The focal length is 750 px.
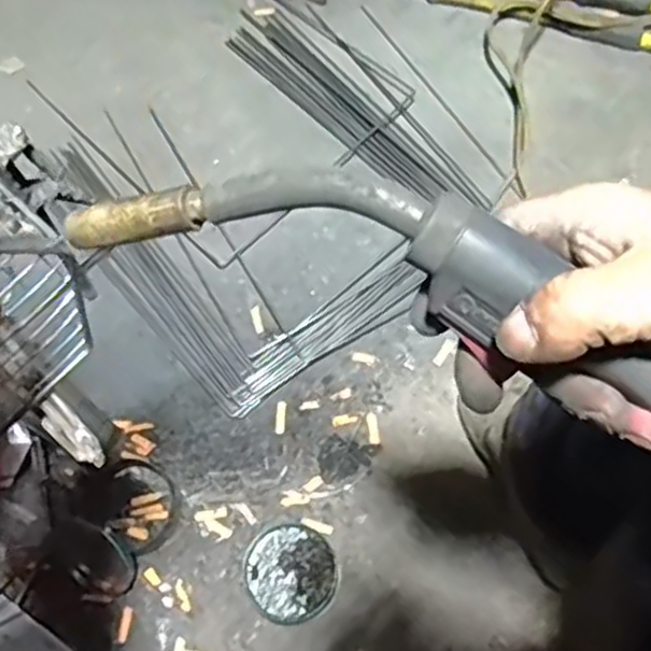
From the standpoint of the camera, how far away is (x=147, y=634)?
774mm

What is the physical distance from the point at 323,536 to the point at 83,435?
0.490 metres

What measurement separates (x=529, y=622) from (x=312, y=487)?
261 millimetres

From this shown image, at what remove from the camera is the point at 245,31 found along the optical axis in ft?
3.486

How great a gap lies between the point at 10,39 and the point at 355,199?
1011mm

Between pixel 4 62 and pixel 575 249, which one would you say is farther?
pixel 4 62

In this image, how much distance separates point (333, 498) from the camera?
32.20 inches

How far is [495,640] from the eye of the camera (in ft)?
2.477

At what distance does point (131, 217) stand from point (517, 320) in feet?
0.465

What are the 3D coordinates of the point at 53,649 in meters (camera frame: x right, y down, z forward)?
(-0.260, 0.310, 0.718)

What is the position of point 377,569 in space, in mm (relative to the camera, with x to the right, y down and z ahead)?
(54, 256, 786)

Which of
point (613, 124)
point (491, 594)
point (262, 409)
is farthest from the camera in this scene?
point (613, 124)

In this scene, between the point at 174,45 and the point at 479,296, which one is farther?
the point at 174,45

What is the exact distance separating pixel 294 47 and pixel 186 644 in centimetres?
77.6

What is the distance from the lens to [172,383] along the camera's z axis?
88.1 cm

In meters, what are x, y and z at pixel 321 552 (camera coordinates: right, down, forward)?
(-0.004, 0.234, 0.771)

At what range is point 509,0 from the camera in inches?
40.90

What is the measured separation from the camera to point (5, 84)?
3.450ft

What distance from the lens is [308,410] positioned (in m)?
0.858

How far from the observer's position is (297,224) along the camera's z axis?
3.149 feet

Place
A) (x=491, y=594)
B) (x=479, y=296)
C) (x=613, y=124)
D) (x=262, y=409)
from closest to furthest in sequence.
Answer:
1. (x=479, y=296)
2. (x=491, y=594)
3. (x=262, y=409)
4. (x=613, y=124)

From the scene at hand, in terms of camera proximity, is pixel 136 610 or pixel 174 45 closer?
pixel 136 610

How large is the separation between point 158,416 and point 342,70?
535 mm
